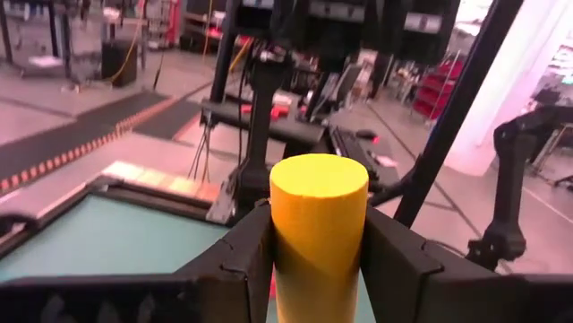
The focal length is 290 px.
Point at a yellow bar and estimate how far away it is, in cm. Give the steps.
Pixel: (319, 182)
Opposite edges: (277, 238), (361, 238)
Span in pixels = 361 − 277 = 84 px
Real span ≈ 2.5 cm
Distance from the camera = focal length × real span ÷ span in pixels = 290 × 2.5 ÷ 84 = 8.6 cm
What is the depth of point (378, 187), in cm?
100.4
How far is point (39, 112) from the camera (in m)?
2.779
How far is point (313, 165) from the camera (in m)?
0.091
